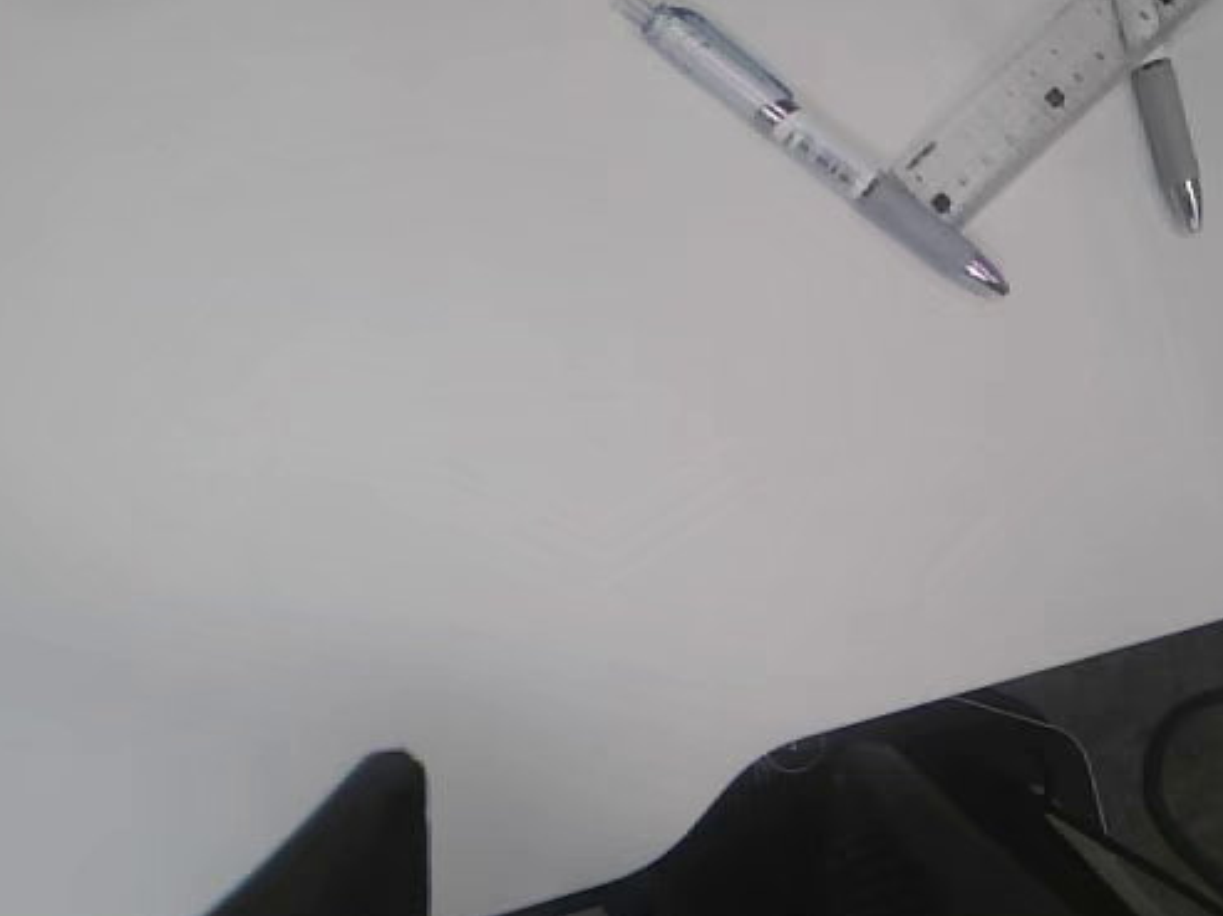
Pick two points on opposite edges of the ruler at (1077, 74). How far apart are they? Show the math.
Real span ≈ 2.7 cm
Edge pixels: (1041, 36), (1099, 98)
Apparent span = √((1099 - 1041)² + (98 - 36)²) = 85 px
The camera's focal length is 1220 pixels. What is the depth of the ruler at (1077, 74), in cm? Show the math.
Depth = focal length × real span / apparent span = 1220 × 2.7 / 85 = 38.8 cm
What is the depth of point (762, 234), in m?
0.38
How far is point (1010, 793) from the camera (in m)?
0.96
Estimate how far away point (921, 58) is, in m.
0.39
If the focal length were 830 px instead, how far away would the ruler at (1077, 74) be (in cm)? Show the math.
Depth = focal length × real span / apparent span = 830 × 2.7 / 85 = 26.4 cm
